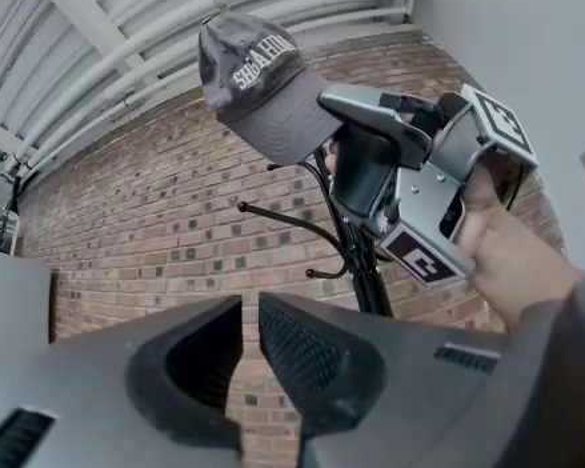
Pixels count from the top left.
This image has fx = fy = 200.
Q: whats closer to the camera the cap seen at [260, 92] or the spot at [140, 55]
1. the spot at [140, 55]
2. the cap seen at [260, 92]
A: 2
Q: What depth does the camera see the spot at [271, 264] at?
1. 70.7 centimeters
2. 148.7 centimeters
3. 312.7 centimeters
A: 1
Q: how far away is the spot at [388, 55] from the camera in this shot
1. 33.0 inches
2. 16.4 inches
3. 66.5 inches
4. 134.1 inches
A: 1
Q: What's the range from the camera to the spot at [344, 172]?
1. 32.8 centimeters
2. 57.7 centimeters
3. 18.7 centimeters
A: 3
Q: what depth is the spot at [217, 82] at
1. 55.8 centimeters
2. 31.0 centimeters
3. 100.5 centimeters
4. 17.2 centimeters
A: 4
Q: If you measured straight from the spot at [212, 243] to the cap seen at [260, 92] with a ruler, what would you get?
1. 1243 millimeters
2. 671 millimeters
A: 2
